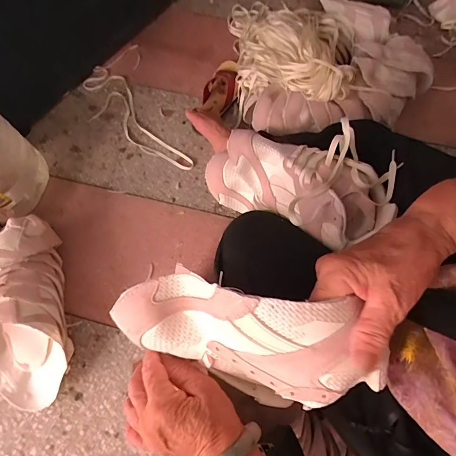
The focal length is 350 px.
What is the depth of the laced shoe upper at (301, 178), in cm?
48.9
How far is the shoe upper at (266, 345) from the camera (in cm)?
28.5
